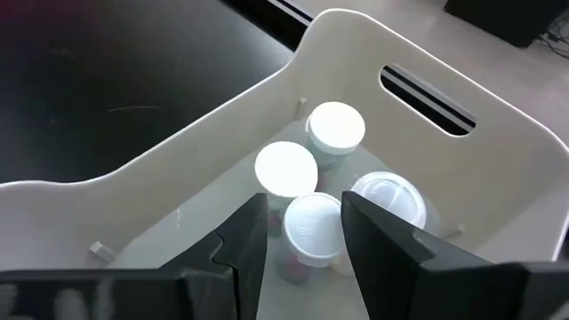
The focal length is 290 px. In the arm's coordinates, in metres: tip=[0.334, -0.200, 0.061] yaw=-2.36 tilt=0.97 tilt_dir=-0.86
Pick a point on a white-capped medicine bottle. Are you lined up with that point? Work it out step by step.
White-capped medicine bottle: at (313, 230)
Spot straight below the gripper: (309, 210)
Error right in the image ~ 0.001 m
Error up in the image ~ -0.008 m
Image right, in the arm's axes = (cos(yaw), sin(yaw)) = (cos(-2.36), sin(-2.36)) = (-0.710, -0.704)
Image up, in the arm's axes = (-sin(yaw), cos(yaw)) = (0.704, -0.710)
Move = error right * image right + error up * image up = 0.001 * (-0.710, -0.704) + (-0.008) * (0.704, -0.710) = (-0.006, 0.005) m
New position = tip + move = (0.334, -0.200) + (-0.006, 0.005) = (0.328, -0.195) m
Distance to move = sqrt((-0.006)**2 + 0.005**2) = 0.008 m
Lined up (within 0.02 m)? 0.008 < 0.02, so yes
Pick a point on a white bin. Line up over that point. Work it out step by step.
White bin: at (498, 169)
Spot straight below the gripper: (309, 210)
Error right in the image ~ 0.094 m
Error up in the image ~ 0.028 m
Image right, in the arm's axes = (cos(yaw), sin(yaw)) = (cos(-2.36), sin(-2.36)) = (-0.710, -0.704)
Image up, in the arm's axes = (-sin(yaw), cos(yaw)) = (0.704, -0.710)
Move = error right * image right + error up * image up = 0.094 * (-0.710, -0.704) + 0.028 * (0.704, -0.710) = (-0.047, -0.086) m
New position = tip + move = (0.334, -0.200) + (-0.047, -0.086) = (0.287, -0.286) m
Distance to move = sqrt((-0.047)**2 + (-0.086)**2) = 0.098 m
Lined up to begin with (within 0.02 m)? 0.098 >= 0.02, so no
